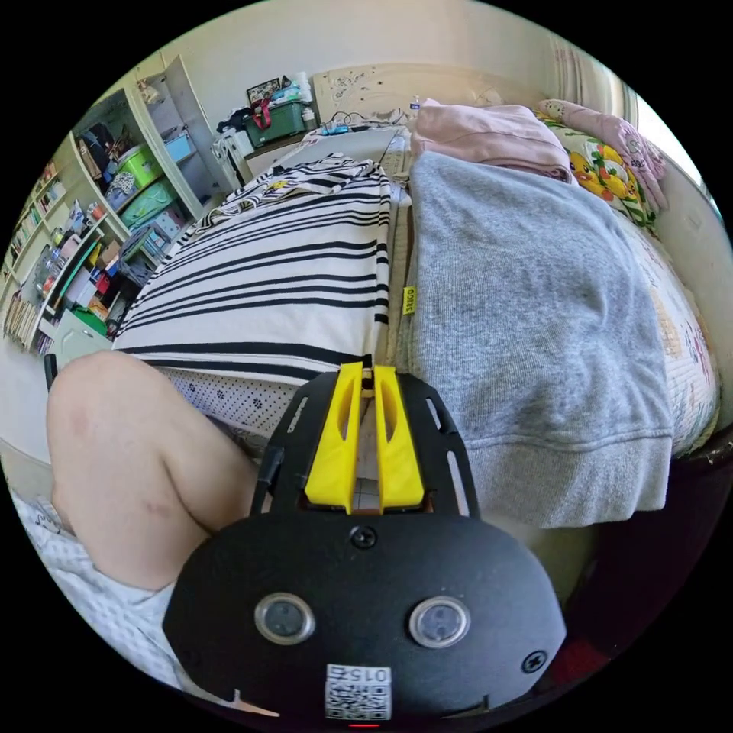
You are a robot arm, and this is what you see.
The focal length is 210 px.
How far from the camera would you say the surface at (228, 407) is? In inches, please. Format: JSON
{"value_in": 10.3}
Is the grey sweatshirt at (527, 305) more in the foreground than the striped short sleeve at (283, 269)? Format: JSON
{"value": true}
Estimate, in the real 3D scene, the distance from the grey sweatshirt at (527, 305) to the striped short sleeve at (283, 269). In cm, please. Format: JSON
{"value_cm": 33.0}
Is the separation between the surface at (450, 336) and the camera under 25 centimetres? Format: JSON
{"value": true}
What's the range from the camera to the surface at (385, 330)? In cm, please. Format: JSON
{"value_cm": 22.5}
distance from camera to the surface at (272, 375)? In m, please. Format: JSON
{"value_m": 0.232}
